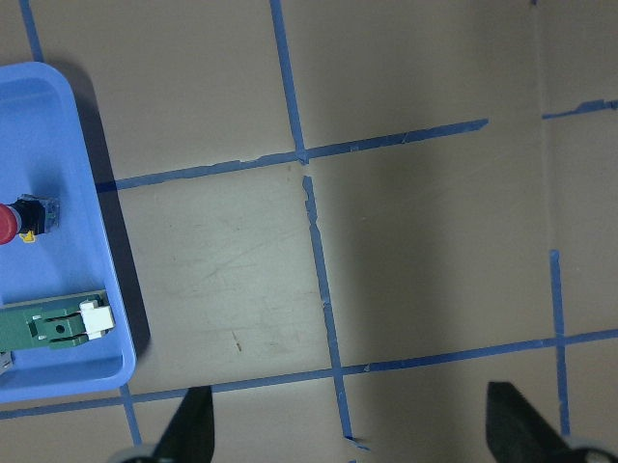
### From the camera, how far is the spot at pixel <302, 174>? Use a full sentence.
The depth at the spot at pixel <302, 174> is 17.8 inches.

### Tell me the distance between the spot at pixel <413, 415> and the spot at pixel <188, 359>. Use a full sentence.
The spot at pixel <413, 415> and the spot at pixel <188, 359> are 10.2 inches apart.

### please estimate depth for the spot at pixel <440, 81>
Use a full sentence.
Relative to the camera, the spot at pixel <440, 81> sits at a depth of 17.0 inches.

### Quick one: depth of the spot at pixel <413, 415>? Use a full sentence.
The spot at pixel <413, 415> appears at a camera distance of 19.7 inches.

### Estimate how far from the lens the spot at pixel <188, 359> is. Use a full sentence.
In this image, the depth of the spot at pixel <188, 359> is roughly 19.5 inches.

